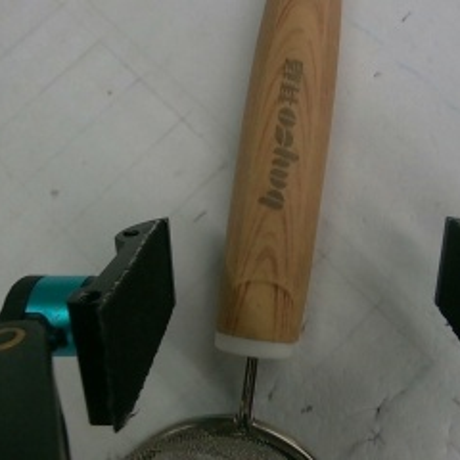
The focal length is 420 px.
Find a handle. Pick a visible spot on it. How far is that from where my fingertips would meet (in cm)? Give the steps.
Where the fingertips would meet: pixel (295, 253), depth ≈ 11.2 cm
Handle: pixel (292, 85), depth ≈ 10.5 cm
Ahead = object depth - fingertip depth = 10.5 - 11.2 = -0.7 cm
Right of the fingertips ≈ -0.1 cm
Down from the fingertips ≈ -4.3 cm
Straight-line distance = sqrt(ahead^2 + right^2 + down^2) = sqrt((-0.7)^2 + (-0.1)^2 + (-4.3)^2) = 4.4 cm
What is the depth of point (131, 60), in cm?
13.0
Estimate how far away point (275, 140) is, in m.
0.103
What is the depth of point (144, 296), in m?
0.079
